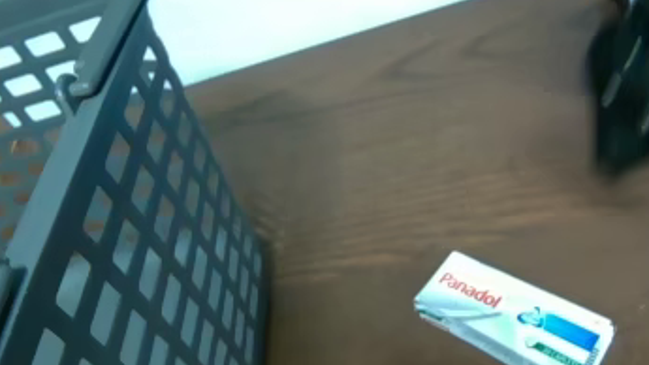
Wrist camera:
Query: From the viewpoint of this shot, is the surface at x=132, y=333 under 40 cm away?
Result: yep
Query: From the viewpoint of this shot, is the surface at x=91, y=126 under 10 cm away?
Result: nope
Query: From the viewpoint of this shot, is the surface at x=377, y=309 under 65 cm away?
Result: yep
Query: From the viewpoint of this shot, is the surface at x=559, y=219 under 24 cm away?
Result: nope
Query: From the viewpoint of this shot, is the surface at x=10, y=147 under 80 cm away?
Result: yep
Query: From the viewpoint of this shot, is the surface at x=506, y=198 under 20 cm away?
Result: nope
